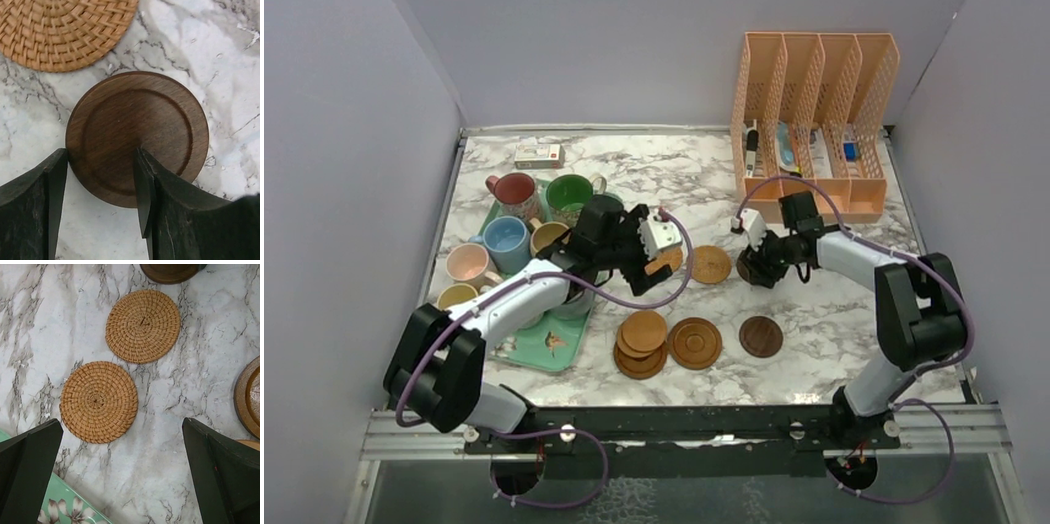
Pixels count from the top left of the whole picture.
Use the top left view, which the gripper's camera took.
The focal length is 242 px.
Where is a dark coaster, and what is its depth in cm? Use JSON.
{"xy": [137, 137], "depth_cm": 14.7}
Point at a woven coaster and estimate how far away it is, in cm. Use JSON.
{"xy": [49, 18], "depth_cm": 13.3}
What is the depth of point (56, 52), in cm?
13.7
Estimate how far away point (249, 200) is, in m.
0.035
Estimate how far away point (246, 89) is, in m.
0.149
